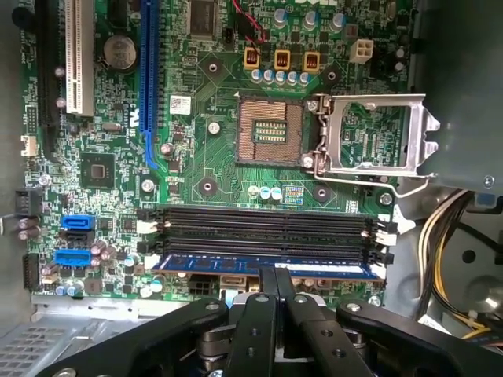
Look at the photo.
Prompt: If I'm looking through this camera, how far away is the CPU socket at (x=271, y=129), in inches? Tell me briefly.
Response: The camera is separated from the CPU socket at (x=271, y=129) by 7.9in.

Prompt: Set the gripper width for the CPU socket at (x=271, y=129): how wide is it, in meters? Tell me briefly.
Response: The CPU socket at (x=271, y=129) has a width of 0.040m.

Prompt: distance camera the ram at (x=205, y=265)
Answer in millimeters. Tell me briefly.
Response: From the viewpoint of this photo, the ram at (x=205, y=265) is 191mm away.

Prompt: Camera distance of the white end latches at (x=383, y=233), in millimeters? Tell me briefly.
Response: From where the picture was taken, the white end latches at (x=383, y=233) is about 195mm away.

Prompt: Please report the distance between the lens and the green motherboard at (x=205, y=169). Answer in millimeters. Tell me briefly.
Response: Relative to the camera, the green motherboard at (x=205, y=169) sits at a depth of 203mm.

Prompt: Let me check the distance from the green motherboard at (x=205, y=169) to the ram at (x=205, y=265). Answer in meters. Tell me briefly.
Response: Going straight from the green motherboard at (x=205, y=169) to the ram at (x=205, y=265) covers 0.061m.

